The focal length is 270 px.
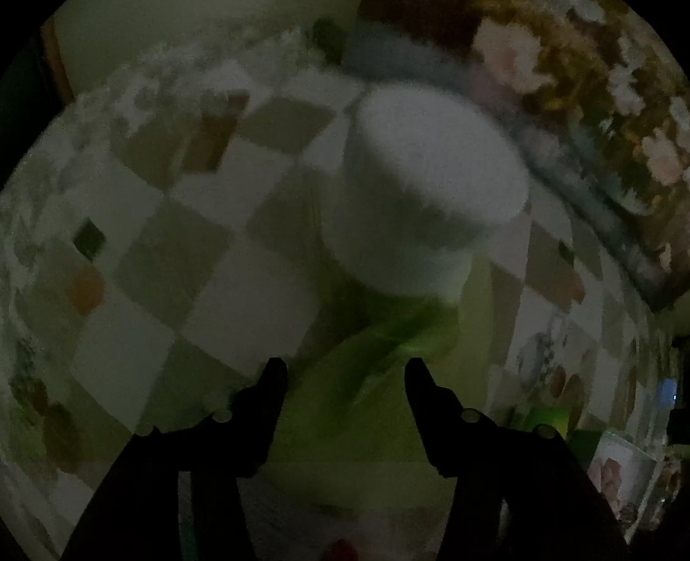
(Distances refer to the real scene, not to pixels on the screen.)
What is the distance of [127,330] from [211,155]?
13.2 centimetres

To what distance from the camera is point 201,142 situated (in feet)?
0.548

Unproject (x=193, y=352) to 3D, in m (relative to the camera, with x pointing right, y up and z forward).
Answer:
(-0.081, -0.038, 0.127)

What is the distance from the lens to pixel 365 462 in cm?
12.4

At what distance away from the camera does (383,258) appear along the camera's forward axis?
0.079m

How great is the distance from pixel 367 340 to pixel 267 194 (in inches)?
4.31

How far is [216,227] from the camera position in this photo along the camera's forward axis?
152 millimetres

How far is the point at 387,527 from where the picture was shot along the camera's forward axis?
110 mm

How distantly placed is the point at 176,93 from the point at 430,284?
30.2cm

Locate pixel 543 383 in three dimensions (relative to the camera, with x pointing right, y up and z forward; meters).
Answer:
(0.150, -0.075, 0.154)

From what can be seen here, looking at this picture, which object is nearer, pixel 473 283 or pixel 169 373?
pixel 169 373

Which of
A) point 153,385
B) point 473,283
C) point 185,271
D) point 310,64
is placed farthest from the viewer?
point 310,64

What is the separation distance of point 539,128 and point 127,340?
38.7 cm

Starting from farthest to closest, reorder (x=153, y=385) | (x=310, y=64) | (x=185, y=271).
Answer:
(x=310, y=64) → (x=185, y=271) → (x=153, y=385)

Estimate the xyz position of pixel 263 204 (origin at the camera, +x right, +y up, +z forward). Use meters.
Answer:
(-0.051, 0.048, 0.162)

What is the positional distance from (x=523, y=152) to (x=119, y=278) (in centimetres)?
37.2

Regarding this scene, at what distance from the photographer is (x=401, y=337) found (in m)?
0.139

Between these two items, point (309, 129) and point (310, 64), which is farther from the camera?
point (310, 64)

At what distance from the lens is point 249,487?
0.108 metres

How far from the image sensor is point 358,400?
0.134m

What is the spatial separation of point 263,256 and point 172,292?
0.194 ft

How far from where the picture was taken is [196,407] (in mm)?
118
